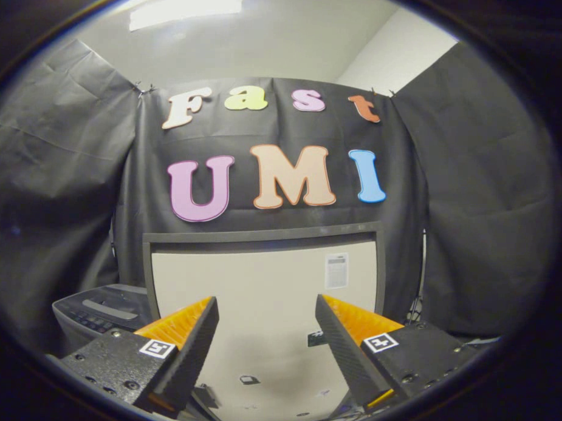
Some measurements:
How far from the camera would you say the spot at (177, 162) is?
[A] 163 cm [B] 76 cm
B
Okay, how far behind the small white label at (337, 271) does the spot at (256, 117) sit?
[A] 21 cm [B] 34 cm [C] 58 cm
C
Which sits further from the lens, the spot at (323, 153) or the spot at (362, 86)?
[A] the spot at (323, 153) [B] the spot at (362, 86)
B
How far into the scene is the spot at (252, 216), counting from the camera?
[A] 147 cm [B] 295 cm [C] 74 cm
C
the spot at (306, 220) vs the spot at (304, 324), which is further away
[A] the spot at (304, 324) [B] the spot at (306, 220)
B
Measure the straight-line distance from the small white label at (337, 271) to the spot at (306, 220).
[A] 50 cm [B] 19 cm [C] 31 cm
A
Could you work out the distance between the spot at (252, 216) and the spot at (362, 86)?
[A] 110 cm [B] 258 cm [C] 168 cm
C
